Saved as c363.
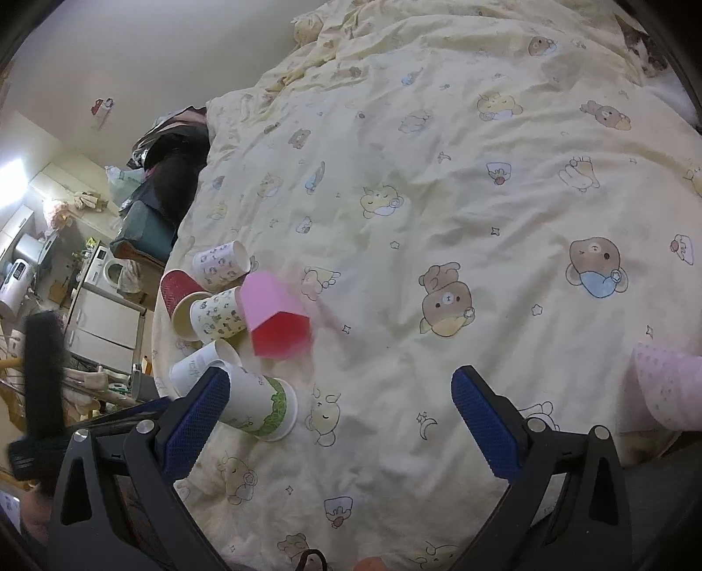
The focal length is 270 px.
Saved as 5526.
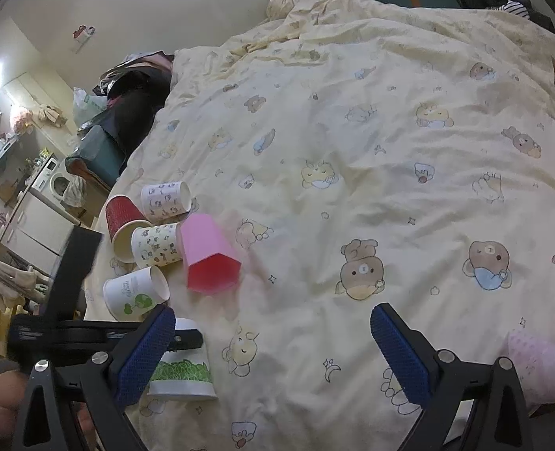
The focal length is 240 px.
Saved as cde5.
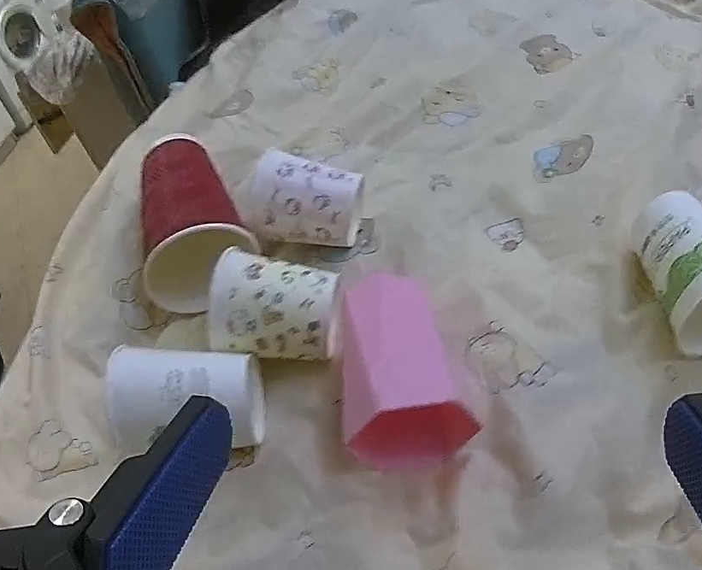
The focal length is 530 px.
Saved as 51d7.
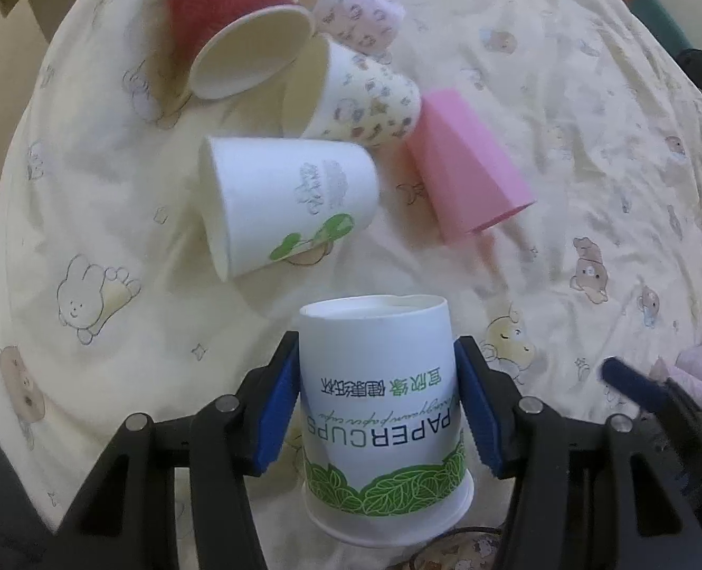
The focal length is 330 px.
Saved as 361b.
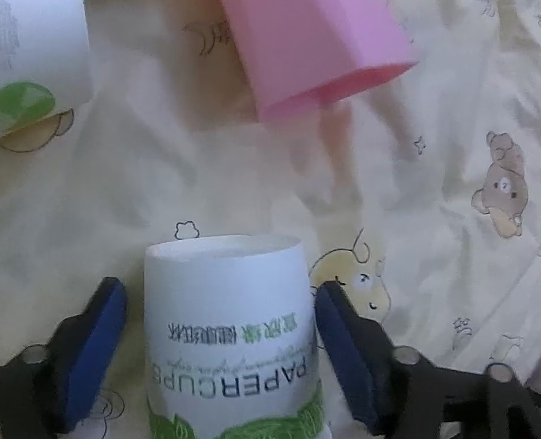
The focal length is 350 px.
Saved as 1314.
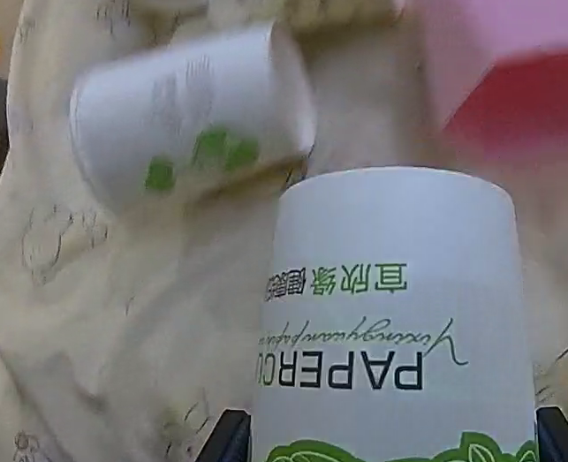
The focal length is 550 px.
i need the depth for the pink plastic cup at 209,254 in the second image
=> Looks like 25.1 centimetres.
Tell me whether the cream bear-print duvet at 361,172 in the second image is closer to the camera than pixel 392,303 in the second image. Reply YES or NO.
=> NO
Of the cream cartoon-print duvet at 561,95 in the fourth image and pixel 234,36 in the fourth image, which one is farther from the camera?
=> The cream cartoon-print duvet at 561,95 in the fourth image, by depth.
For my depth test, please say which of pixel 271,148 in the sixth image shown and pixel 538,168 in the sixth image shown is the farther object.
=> Farther: pixel 271,148 in the sixth image shown
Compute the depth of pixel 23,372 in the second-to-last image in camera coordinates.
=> It's roughly 6.2 centimetres from the lens.
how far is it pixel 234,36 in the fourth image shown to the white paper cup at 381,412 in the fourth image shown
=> They're about 18.6 centimetres apart.
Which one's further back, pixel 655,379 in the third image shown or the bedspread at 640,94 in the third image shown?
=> The bedspread at 640,94 in the third image shown is further away.
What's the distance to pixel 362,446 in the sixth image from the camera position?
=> It's about 8.2 centimetres away.
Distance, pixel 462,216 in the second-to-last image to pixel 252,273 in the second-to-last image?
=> Somewhere around 15.8 centimetres.
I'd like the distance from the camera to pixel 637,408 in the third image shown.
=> Around 24.9 centimetres.
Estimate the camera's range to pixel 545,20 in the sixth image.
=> Its depth is about 12.2 centimetres.
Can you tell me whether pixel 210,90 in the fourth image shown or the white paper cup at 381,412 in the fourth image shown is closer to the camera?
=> That's the white paper cup at 381,412 in the fourth image shown.
